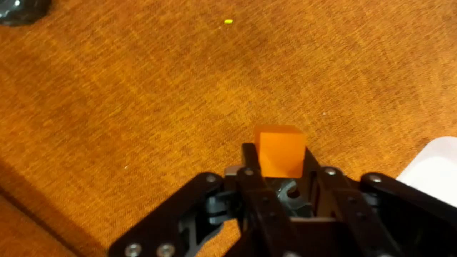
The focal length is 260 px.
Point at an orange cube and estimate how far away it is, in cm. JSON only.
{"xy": [280, 141], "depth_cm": 14.5}
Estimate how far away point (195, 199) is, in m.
0.104
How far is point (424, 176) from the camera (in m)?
0.264
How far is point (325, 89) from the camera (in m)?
0.245
